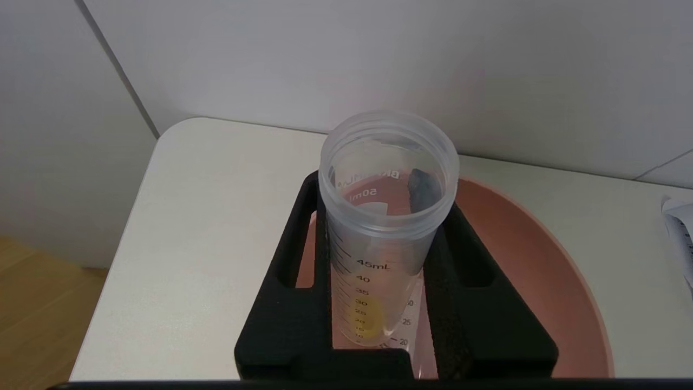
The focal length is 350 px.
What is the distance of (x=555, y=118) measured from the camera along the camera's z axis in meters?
0.234

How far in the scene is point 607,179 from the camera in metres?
0.289

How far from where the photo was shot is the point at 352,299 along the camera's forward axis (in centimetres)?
12.0

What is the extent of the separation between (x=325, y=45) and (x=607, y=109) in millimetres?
184

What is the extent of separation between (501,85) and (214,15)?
16.6cm

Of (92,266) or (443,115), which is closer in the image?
(443,115)

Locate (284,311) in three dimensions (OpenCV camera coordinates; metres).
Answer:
(-0.012, 0.025, 0.073)

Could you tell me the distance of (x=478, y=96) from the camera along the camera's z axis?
219 mm

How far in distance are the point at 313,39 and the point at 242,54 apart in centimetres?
4.4

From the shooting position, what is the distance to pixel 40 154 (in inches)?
12.80

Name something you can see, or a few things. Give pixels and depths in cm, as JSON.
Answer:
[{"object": "pink bowl", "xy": [531, 260], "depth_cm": 17.9}]

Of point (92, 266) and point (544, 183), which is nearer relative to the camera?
point (544, 183)

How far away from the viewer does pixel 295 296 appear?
0.252ft

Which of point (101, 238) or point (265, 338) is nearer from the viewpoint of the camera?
point (265, 338)

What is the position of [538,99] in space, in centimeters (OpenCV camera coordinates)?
(12.3, -5.8, 21.8)

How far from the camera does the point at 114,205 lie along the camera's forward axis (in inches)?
17.32

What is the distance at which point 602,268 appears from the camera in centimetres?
25.4

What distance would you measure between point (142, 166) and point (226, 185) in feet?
0.488
